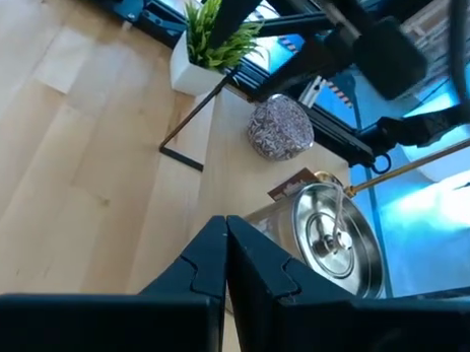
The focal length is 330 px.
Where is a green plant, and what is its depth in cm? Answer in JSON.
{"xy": [213, 38], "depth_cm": 27.0}
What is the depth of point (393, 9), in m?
0.455
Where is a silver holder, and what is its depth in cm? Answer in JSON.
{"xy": [332, 235], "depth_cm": 20.1}
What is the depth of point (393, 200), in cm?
242.1
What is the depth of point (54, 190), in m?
0.358
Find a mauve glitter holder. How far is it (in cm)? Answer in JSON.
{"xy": [280, 126], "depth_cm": 30.4}
